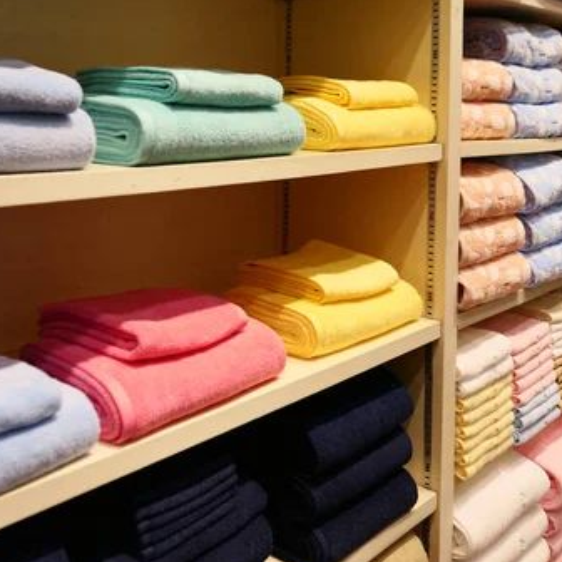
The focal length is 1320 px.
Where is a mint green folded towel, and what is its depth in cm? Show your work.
Position in the image: (188, 131)
Edges: (96, 129), (303, 132)
Span in the image = √((303 - 96)² + (132 - 129)²) = 207 px
Physical span ≈ 26.2 cm
Depth = focal length × physical span / span in the image = 1320 × 26.2 / 207 = 167.1 cm
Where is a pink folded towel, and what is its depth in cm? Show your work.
Position in the image: (159, 380)
Edges: (25, 360), (283, 363)
Span in the image = √((283 - 25)² + (363 - 360)²) = 258 px
Physical span ≈ 32.4 cm
Depth = focal length × physical span / span in the image = 1320 × 32.4 / 258 = 165.8 cm
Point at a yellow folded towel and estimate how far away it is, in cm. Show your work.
Position in the image: (328, 318)
Edges: (224, 298), (422, 313)
Span in the image = √((422 - 224)² + (313 - 298)²) = 199 px
Physical span ≈ 29.7 cm
Depth = focal length × physical span / span in the image = 1320 × 29.7 / 199 = 197.0 cm
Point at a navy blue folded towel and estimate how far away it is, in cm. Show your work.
Position in the image: (343, 527)
Edges: (276, 556), (417, 490)
Span in the image = √((417 - 276)² + (556 - 490)²) = 156 px
Physical span ≈ 23.5 cm
Depth = focal length × physical span / span in the image = 1320 × 23.5 / 156 = 198.8 cm
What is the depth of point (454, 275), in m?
2.195
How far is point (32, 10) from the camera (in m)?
1.877
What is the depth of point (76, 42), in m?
1.954
